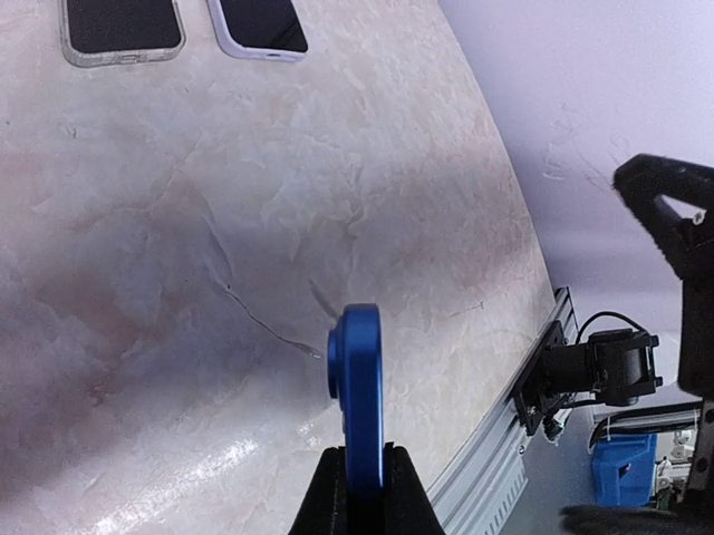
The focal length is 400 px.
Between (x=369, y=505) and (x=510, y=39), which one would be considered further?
(x=510, y=39)

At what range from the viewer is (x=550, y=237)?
61.7 cm

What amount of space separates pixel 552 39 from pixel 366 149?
0.455 m

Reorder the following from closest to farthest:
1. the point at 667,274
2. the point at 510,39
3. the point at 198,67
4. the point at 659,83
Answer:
the point at 198,67
the point at 659,83
the point at 667,274
the point at 510,39

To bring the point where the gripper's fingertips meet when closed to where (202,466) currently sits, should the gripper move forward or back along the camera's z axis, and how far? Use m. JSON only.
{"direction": "forward", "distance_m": 0.070}

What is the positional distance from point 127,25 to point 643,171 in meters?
0.252

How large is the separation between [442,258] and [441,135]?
14.7 centimetres

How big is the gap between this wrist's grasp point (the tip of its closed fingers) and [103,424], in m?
0.122

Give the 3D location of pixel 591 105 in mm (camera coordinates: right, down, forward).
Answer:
(363, -253, 504)

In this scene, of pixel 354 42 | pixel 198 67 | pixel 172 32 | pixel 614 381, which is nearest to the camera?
pixel 172 32

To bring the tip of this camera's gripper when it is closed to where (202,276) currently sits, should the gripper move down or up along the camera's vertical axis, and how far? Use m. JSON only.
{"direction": "up", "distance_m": 0.046}

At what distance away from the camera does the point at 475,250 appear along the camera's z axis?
399 mm

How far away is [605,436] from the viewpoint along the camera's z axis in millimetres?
604

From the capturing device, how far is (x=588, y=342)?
0.409m

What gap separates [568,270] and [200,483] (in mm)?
636

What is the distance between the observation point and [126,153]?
0.170 meters

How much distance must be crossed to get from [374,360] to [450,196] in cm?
33.7

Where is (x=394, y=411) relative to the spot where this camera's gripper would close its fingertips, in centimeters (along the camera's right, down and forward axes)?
(2.4, 5.0, 17.0)

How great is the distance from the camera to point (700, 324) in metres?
0.113

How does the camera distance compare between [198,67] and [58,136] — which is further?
[198,67]

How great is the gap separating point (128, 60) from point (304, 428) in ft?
0.761

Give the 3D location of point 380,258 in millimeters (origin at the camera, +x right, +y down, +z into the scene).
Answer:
(17, -7, 289)

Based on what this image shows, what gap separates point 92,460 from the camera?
0.423ft

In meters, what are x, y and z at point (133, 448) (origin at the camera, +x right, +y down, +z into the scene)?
(-0.101, 0.081, 0.144)

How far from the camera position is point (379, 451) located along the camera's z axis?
70 millimetres

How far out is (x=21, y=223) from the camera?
5.03 inches
